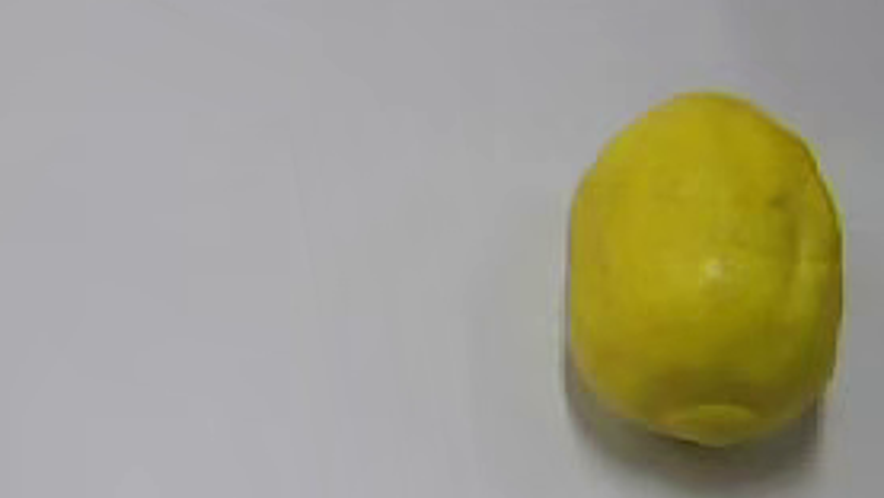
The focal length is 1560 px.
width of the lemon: 6.1 cm
